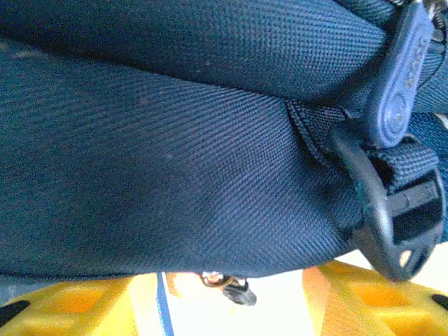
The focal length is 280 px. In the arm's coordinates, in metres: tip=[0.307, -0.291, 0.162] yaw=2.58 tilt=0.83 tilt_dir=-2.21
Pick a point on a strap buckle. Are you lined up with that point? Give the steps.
Strap buckle: at (392, 217)
Spot straight below the gripper: (229, 268)
Offset right in the image: about 0.033 m
Offset up in the image: about 0.010 m
Image right, in the arm's axes = (cos(yaw), sin(yaw)) = (cos(2.58), sin(2.58)) = (-0.846, 0.533)
Image up, in the arm's axes = (-sin(yaw), cos(yaw)) = (-0.533, -0.846)
Move = offset right * image right + offset up * image up = 0.033 * (-0.846, 0.533) + 0.010 * (-0.533, -0.846) = (-0.033, 0.009) m
New position = tip + move = (0.307, -0.291) + (-0.033, 0.009) = (0.274, -0.282) m
Distance to move = sqrt((-0.033)^2 + 0.009^2) = 0.034 m
Lined up (within 0.02 m)? 0.034 >= 0.02, so no
